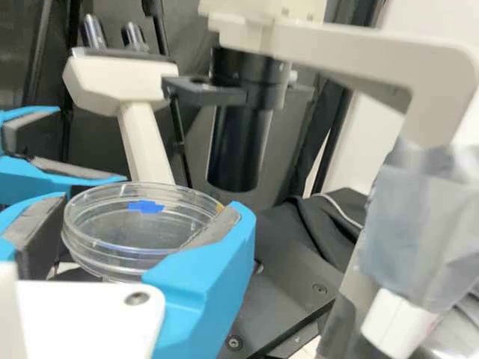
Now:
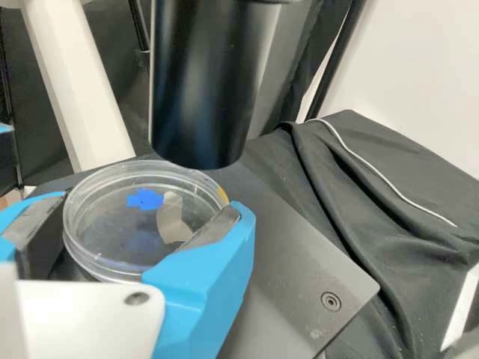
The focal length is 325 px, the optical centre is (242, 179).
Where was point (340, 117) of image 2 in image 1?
[340, 194]
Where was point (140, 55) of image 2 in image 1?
[176, 146]
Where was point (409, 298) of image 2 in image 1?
hidden
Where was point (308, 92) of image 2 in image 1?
[311, 174]
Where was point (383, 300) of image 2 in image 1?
hidden
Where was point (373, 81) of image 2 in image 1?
[364, 163]
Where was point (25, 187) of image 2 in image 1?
[60, 261]
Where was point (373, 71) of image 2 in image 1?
[363, 155]
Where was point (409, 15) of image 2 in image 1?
[386, 111]
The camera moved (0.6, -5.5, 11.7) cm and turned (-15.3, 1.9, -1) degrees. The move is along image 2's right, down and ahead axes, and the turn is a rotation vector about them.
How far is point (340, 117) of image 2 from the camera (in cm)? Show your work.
In image 1: (340, 194)
Lens distortion: small
Without the rotation = (340, 194) rotated by (15.3, -1.9, 1) degrees = (331, 108)
Parallax in x = 331 - 340 = -9 px, too small to triangulate
Estimated depth ≈ 91.4 cm
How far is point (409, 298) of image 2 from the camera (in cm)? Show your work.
In image 1: hidden, so can't triangulate
Estimated depth ≈ 46.2 cm
